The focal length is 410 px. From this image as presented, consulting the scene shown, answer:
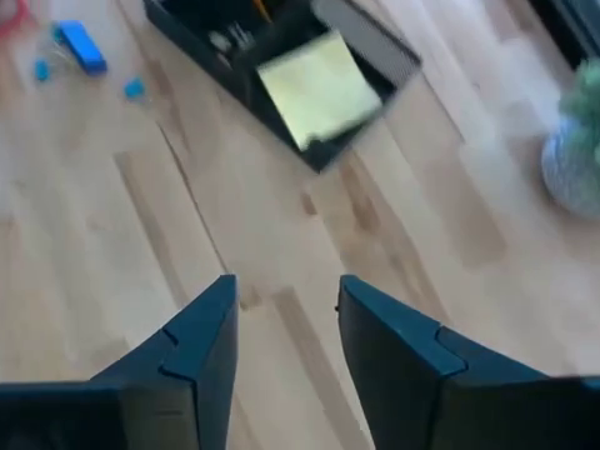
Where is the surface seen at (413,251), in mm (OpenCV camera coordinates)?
(90, 22, 339)

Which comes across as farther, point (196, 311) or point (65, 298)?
point (65, 298)

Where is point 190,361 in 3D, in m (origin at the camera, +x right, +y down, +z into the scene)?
(-0.017, 0.021, 0.061)

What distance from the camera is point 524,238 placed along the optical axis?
35.7 centimetres

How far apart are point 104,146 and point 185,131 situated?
0.067m

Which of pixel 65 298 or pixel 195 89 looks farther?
pixel 195 89

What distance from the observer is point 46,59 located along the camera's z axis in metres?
0.319

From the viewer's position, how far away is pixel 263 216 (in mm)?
325

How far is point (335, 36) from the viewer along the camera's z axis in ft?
1.162

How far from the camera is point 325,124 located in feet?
1.105

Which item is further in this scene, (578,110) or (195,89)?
(195,89)

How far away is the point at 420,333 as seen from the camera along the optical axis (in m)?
0.076

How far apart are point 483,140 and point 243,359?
27.3 cm

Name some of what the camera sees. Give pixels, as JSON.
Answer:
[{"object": "black mesh organizer", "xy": [279, 69]}]

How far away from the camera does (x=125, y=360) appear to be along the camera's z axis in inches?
2.37

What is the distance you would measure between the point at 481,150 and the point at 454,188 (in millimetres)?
44

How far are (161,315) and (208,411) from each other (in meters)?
0.254

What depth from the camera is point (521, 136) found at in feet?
1.227
